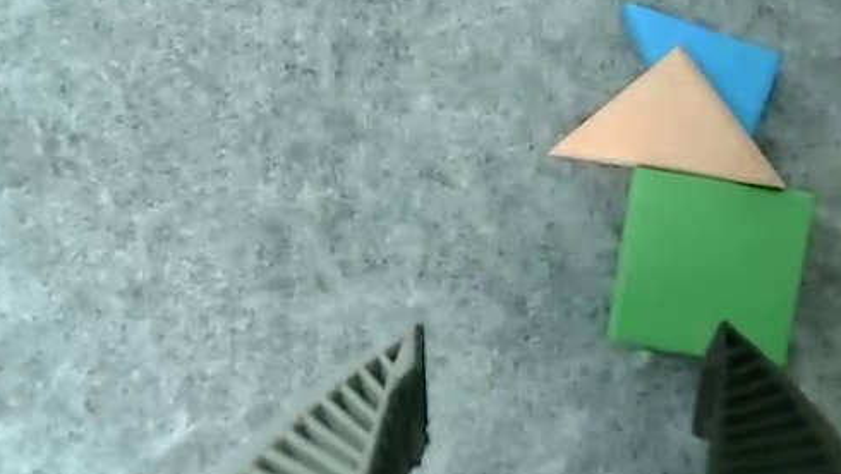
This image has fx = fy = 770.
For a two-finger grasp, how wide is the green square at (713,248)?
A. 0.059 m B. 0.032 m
B
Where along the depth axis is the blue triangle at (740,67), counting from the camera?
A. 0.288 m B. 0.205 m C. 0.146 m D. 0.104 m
C
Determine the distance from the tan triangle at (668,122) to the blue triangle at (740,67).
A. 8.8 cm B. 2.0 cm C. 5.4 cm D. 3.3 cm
B
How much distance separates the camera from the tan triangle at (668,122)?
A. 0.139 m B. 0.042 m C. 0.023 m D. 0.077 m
A
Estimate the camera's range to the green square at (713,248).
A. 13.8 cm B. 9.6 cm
A
